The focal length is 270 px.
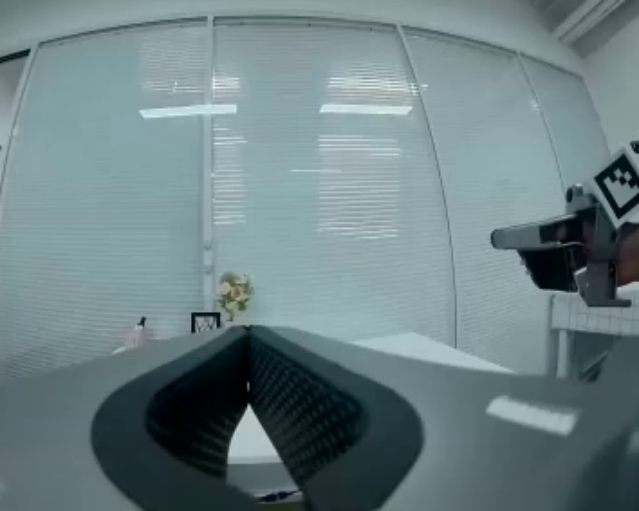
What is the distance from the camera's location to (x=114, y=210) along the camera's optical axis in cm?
93.5

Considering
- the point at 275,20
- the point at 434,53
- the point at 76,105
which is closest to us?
the point at 76,105

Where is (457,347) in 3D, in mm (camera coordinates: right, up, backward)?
(675, -457, -1327)

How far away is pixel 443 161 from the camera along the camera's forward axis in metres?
1.33

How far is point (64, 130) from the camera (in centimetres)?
84.3

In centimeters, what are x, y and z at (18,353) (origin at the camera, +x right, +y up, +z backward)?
(-133.3, -55.7, -79.8)

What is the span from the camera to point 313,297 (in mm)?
1153

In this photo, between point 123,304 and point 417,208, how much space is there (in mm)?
1374

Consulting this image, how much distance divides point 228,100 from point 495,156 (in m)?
1.50

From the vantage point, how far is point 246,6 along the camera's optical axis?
3.524 feet

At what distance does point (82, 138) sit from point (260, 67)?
957 mm

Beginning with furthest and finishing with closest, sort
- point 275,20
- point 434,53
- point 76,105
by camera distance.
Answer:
point 434,53, point 275,20, point 76,105

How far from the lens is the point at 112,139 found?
3.022 feet

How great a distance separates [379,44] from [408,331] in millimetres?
1514

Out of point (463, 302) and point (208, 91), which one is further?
point (463, 302)

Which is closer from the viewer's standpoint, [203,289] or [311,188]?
[203,289]

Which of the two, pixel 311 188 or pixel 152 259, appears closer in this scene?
pixel 152 259

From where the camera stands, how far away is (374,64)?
126.9 cm

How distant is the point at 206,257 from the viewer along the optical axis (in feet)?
3.33

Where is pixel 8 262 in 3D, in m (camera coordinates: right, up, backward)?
(-1.412, -0.123, -0.775)

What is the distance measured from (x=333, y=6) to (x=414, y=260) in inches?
58.66

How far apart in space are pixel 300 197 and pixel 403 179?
51.0 centimetres

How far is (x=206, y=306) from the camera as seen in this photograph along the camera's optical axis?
103.3cm
